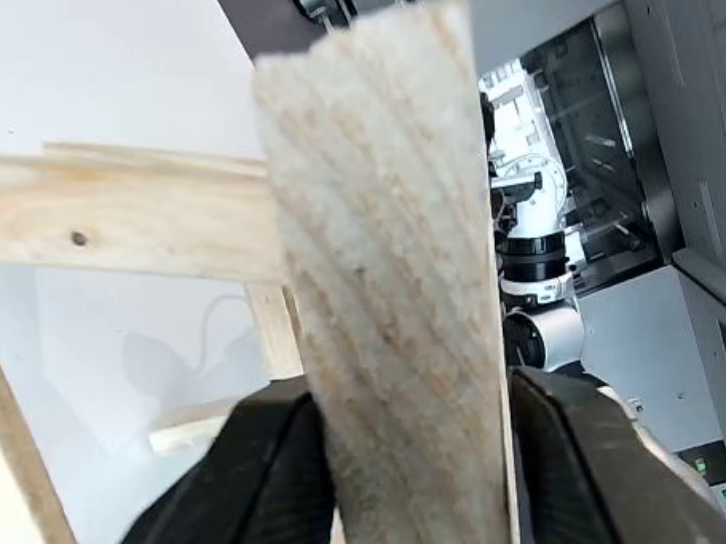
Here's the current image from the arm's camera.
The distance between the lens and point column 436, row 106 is 7.3 cm.
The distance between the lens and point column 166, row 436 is 33.1 cm.
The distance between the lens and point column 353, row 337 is 7.3 cm.
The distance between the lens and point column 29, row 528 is 12.1 cm.
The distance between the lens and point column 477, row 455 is 7.0 cm.
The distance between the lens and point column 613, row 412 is 6.5 cm.
